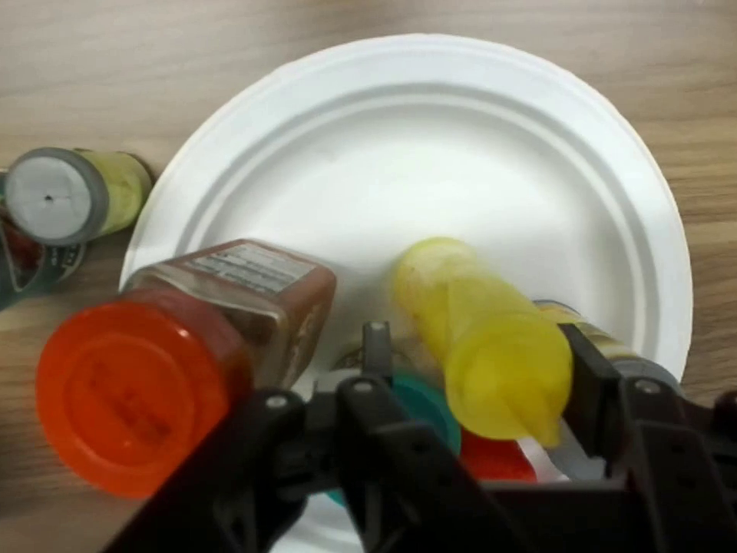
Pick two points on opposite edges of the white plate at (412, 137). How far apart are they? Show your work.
Real size ~ 19.3 cm
Edges: (138, 221), (673, 201)
Apparent size = sqrt((673 - 138)**2 + (221 - 201)**2) = 535 px
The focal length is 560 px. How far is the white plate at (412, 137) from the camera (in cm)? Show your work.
Distance from the camera = focal length * real size / apparent size = 560 * 19.3 / 535 = 20.2 cm
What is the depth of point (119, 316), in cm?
11.0
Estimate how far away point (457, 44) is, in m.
0.19
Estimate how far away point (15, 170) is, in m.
0.16
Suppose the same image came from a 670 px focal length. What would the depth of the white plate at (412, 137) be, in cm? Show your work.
Distance from the camera = focal length * real size / apparent size = 670 * 19.3 / 535 = 24.2 cm
